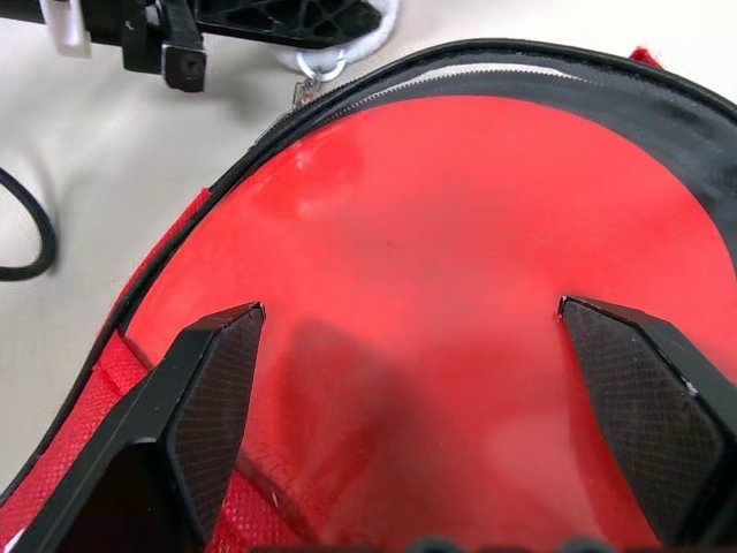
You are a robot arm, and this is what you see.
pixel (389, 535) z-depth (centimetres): 9.1
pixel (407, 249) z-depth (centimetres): 12.2
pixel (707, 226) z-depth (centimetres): 10.5
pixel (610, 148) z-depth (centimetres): 11.9
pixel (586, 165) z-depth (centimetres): 11.9
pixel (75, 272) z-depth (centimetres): 19.8
